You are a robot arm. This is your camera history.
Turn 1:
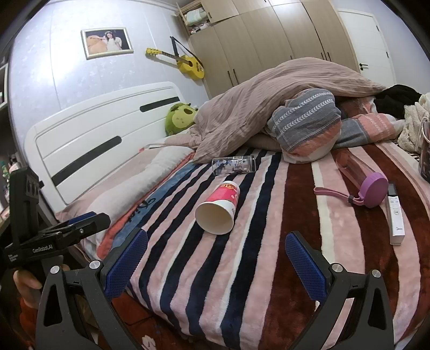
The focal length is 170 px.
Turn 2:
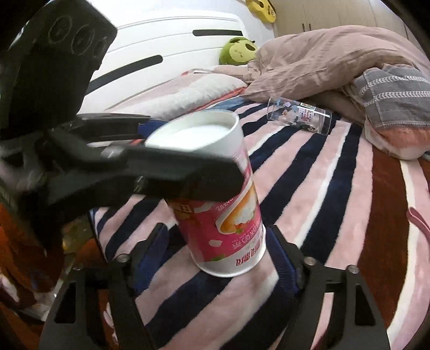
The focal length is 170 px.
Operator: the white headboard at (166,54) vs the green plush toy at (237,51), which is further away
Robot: the green plush toy
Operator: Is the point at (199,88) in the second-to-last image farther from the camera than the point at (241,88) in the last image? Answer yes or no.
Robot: yes
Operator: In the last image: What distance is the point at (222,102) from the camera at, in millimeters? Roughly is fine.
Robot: around 524 mm
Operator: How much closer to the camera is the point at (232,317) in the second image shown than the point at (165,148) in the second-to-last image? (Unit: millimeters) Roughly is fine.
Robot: 729 mm
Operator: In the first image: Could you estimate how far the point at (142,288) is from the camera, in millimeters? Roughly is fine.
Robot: around 276 mm
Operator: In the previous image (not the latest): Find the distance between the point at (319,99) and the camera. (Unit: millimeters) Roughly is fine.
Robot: around 384 mm
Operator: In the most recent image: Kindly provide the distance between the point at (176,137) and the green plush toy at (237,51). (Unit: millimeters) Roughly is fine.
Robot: around 1137 mm
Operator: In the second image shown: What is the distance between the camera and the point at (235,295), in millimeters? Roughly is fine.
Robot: around 122 mm
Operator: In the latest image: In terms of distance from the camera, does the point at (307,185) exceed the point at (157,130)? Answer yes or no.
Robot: yes
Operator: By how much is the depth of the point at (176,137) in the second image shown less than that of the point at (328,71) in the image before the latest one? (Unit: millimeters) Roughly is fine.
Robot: 374 mm
